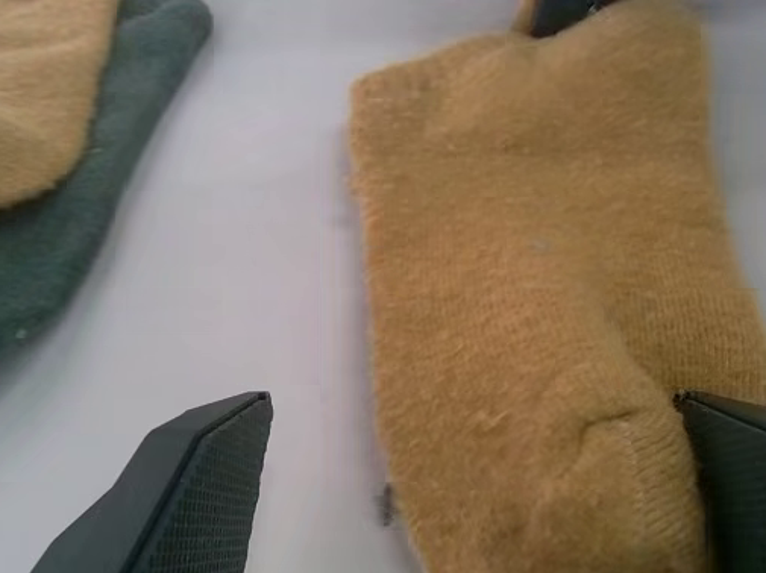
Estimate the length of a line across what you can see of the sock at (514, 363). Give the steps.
Real size ≈ 7.2 cm
Opposite edges: (375, 394), (757, 311)
Size in the image = √((757 − 375)² + (394 − 311)²) = 391 px
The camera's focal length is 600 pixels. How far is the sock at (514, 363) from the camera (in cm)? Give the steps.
Distance from the camera = focal length × real size / size in the image = 600 × 7.2 / 391 = 11.0 cm
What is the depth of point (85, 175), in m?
0.163
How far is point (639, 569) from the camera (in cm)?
8.0
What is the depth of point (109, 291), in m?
0.155
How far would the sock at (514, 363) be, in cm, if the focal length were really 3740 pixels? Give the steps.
Distance from the camera = focal length × real size / size in the image = 3740 × 7.2 / 391 = 68.9 cm
